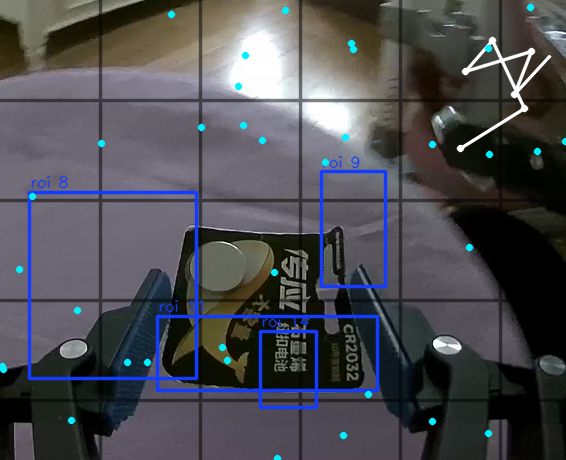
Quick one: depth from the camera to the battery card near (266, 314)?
12.1 cm
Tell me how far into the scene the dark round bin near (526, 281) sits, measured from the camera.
49.2 cm
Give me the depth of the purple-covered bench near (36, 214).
19.9 cm
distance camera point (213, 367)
11.0 cm
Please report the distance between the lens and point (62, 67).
125.6 cm
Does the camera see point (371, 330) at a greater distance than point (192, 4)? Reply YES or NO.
NO
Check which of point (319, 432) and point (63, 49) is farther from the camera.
point (63, 49)
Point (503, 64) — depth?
48.5 cm
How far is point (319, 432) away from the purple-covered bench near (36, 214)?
20.3 cm
